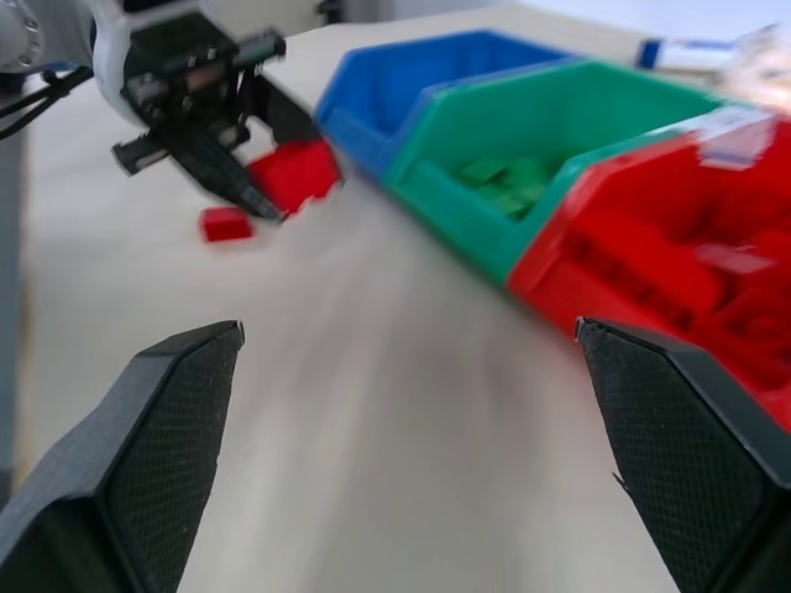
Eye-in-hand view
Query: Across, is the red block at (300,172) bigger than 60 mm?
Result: No
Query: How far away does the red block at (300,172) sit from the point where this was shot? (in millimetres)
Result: 212
